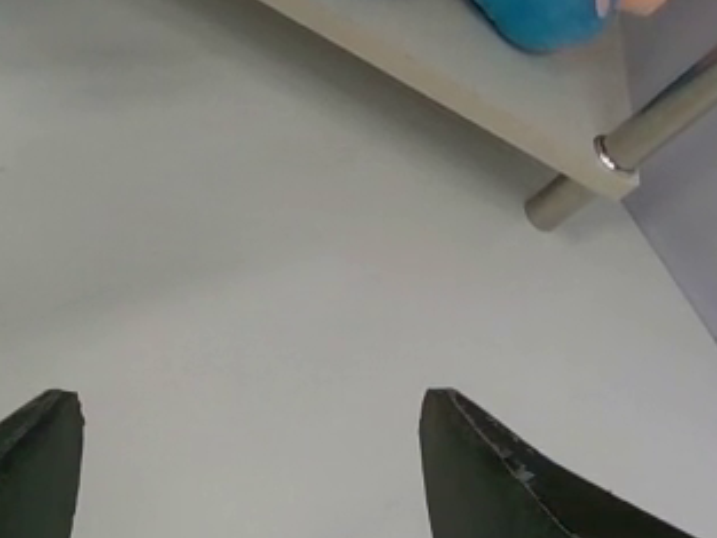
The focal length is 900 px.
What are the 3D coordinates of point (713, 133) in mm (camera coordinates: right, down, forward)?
(238, -91, 632)

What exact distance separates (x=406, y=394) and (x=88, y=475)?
17.0cm

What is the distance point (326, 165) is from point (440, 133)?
4.24 inches

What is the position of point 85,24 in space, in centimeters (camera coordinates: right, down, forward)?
(-14.1, -12.6, 45.3)

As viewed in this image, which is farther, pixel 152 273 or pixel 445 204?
pixel 445 204

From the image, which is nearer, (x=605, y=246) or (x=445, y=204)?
(x=445, y=204)

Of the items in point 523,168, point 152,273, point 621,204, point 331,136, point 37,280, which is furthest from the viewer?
point 621,204

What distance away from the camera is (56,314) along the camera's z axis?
0.358 m

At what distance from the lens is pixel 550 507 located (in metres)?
0.097

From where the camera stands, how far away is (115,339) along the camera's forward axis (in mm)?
367

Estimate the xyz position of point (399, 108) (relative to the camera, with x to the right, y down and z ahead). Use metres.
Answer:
(0.025, -0.100, 0.568)

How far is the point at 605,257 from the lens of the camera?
609mm

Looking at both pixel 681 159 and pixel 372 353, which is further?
pixel 681 159

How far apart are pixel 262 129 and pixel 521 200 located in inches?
7.45

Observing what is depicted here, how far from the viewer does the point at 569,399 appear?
51.2 centimetres

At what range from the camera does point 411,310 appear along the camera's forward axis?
0.478 metres

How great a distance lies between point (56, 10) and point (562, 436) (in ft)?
1.138

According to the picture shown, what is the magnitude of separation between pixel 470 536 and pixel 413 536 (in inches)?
11.67

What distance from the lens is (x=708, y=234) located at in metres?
0.647

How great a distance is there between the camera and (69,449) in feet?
0.445

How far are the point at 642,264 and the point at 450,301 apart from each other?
19.6 centimetres

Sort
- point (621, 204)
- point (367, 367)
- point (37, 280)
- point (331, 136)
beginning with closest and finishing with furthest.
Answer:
point (37, 280), point (367, 367), point (331, 136), point (621, 204)

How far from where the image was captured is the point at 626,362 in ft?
1.842
